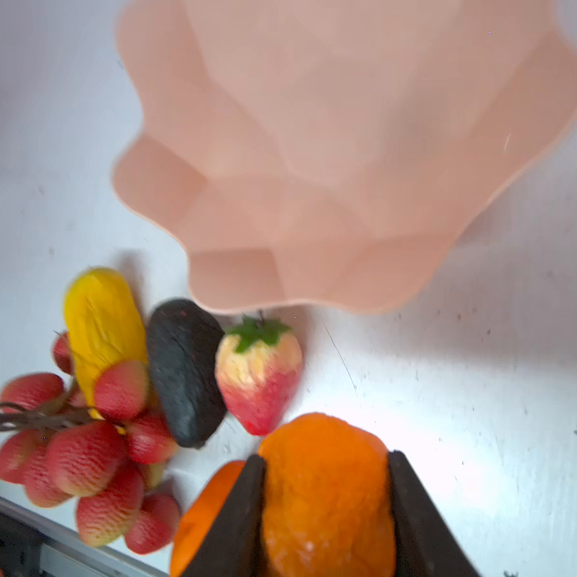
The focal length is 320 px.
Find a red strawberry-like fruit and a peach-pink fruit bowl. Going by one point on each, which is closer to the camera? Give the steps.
Red strawberry-like fruit: pixel (258, 357), depth: about 18.0 cm
Peach-pink fruit bowl: pixel (344, 123), depth: about 21.2 cm
Depths: 18.0 < 21.2
Closer to the camera: red strawberry-like fruit
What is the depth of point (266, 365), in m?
0.179
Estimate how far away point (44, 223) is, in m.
0.323
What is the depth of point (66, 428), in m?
0.194
